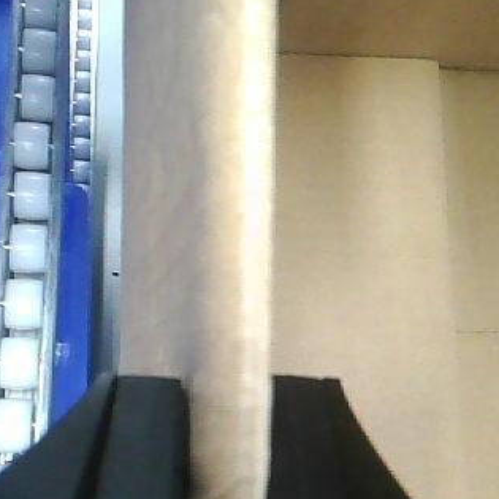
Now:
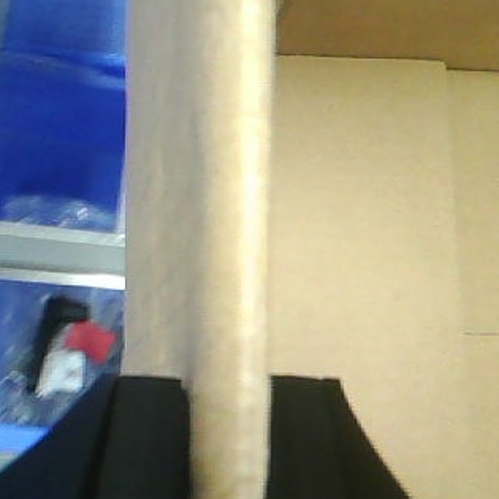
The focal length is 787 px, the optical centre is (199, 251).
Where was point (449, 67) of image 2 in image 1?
[441, 66]
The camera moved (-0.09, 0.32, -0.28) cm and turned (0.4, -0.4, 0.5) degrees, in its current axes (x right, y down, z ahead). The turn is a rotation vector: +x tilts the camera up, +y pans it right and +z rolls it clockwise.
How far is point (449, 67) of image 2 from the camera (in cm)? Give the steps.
In image 1: (441, 66)
Lens distortion: small
Corrected for the turn = (441, 66) rotated by (-0.4, 0.4, -0.5) degrees = (445, 69)
Shift in x = 445 - 449 = -4 px, too small to triangulate
Estimated depth: about 36.1 cm
